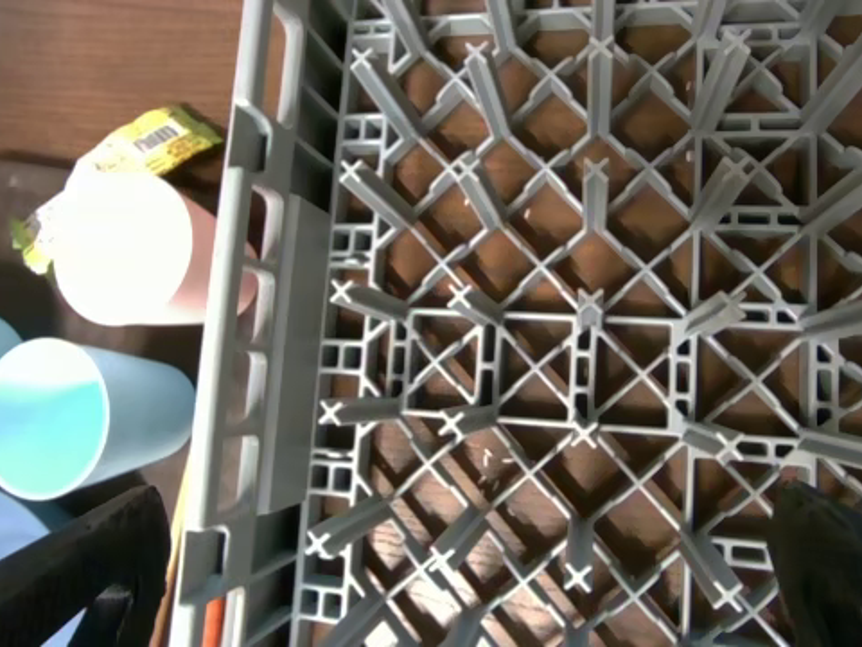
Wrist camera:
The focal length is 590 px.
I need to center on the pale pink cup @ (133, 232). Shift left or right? left
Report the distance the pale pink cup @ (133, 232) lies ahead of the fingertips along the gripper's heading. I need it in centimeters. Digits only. 20.3
